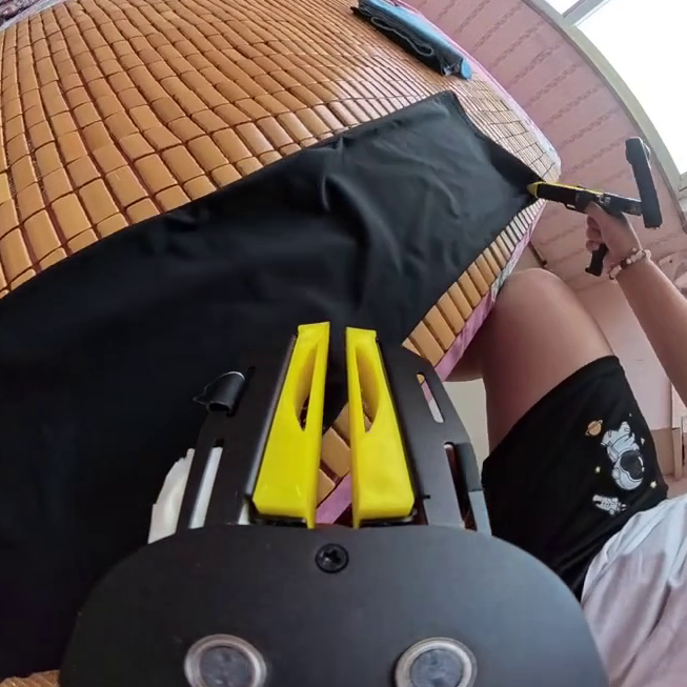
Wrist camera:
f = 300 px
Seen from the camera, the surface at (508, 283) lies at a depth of 0.340 metres.
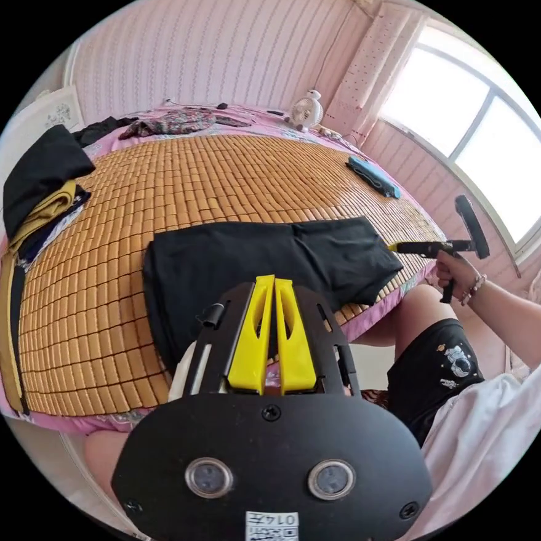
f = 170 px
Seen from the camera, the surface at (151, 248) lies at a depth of 0.227 metres.
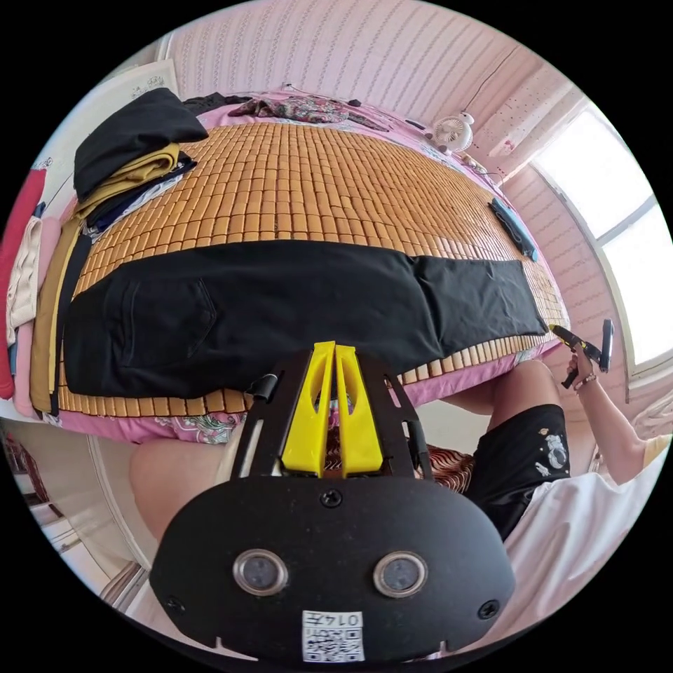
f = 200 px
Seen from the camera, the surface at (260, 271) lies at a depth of 0.208 metres.
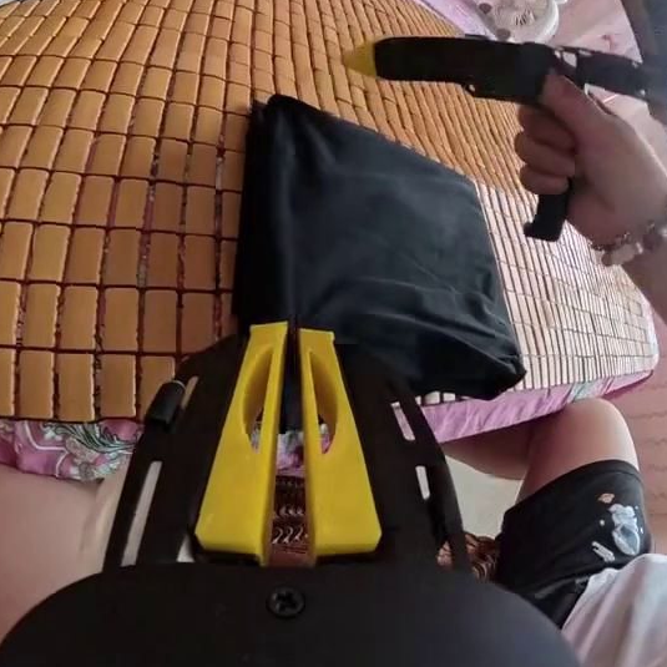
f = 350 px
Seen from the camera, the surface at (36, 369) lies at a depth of 0.141 metres.
